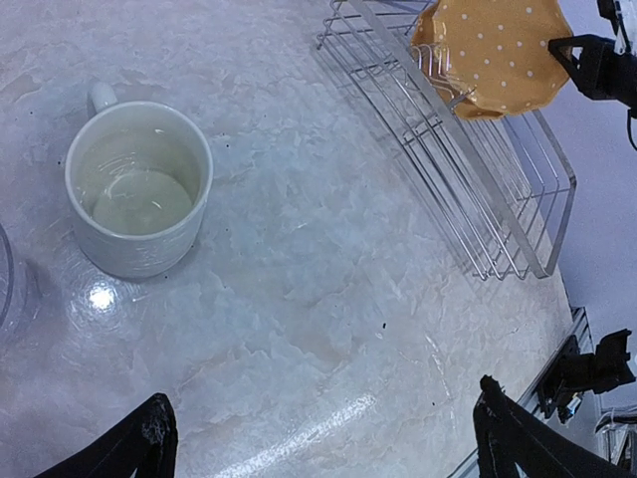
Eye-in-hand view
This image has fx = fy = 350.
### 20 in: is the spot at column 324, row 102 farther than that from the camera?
nope

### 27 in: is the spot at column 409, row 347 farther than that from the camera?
nope

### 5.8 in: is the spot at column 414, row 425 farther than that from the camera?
yep

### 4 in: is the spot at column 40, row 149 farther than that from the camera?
yep

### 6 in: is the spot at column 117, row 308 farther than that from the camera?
yep

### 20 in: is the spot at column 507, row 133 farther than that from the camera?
yep

